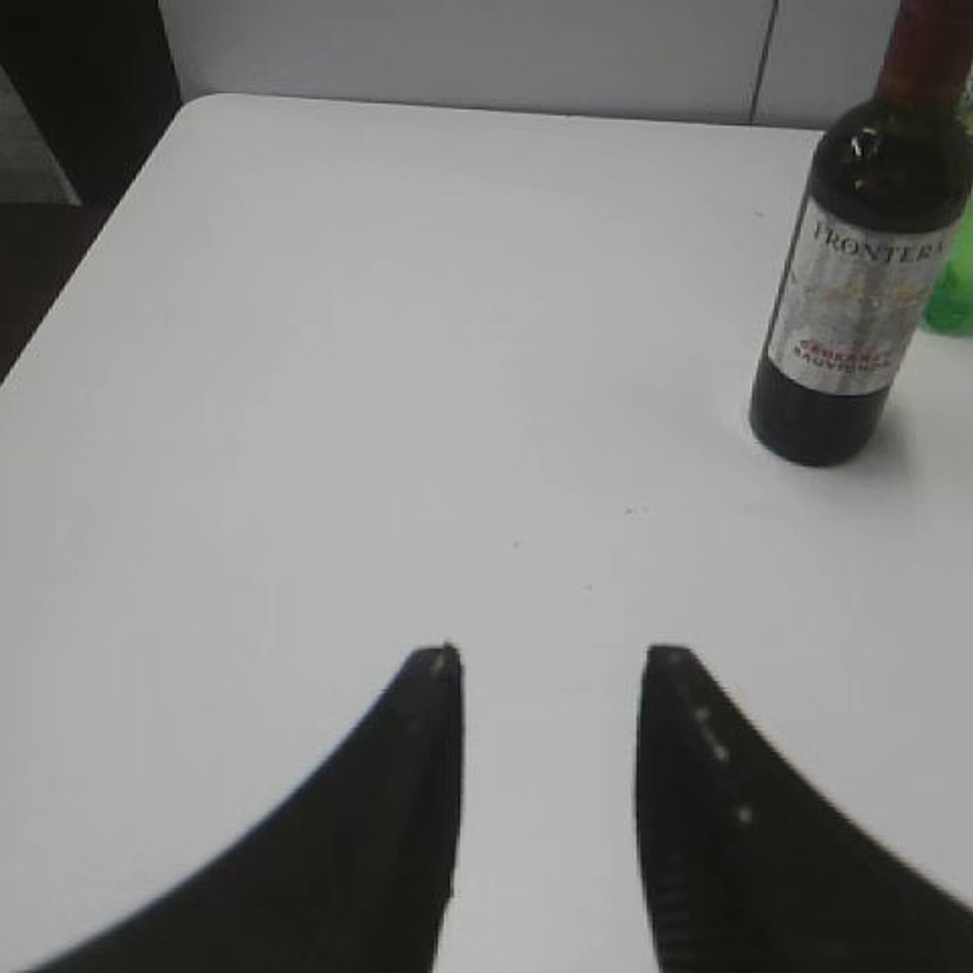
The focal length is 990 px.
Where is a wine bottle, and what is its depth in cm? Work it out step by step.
Position in the image: (888, 181)
Edges: (803, 201), (947, 249)
Apparent size = √((947 - 803)² + (249 - 201)²) = 152 px
Actual size ≈ 5.5 cm
Depth = focal length · actual size / apparent size = 990 · 5.5 / 152 = 35.8 cm
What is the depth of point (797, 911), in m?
0.067
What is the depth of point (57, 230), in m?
0.974
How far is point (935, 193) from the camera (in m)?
0.353
